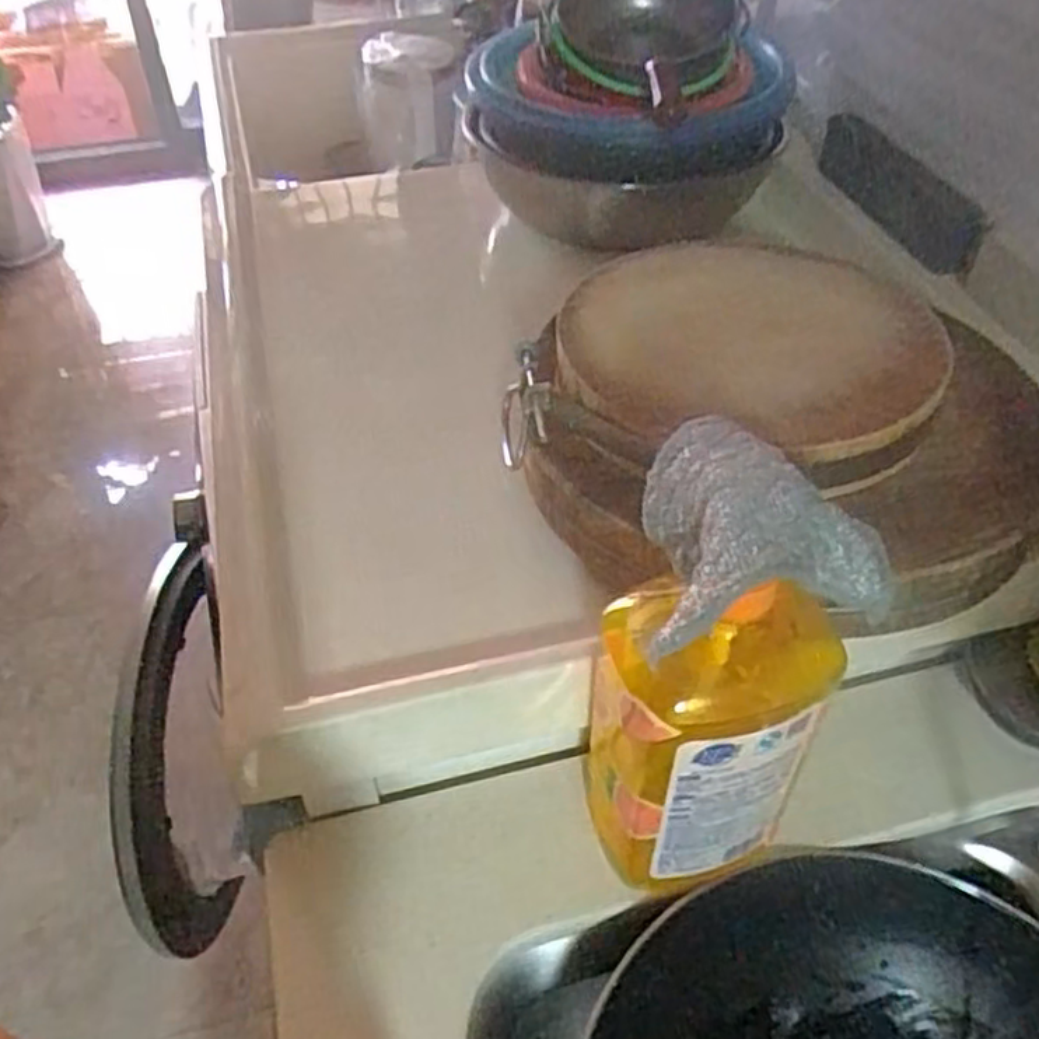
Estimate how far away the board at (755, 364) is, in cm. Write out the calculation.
Opposite edges: (561, 307), (940, 400)
Real size ~ 25.5 cm
Size in pixels = sqrt((940 - 561)**2 + (400 - 307)**2) = 390 px
Focal length ~ 940 px
Depth = focal length * real size / size in pixels = 940 * 25.5 / 390 = 61.5 cm
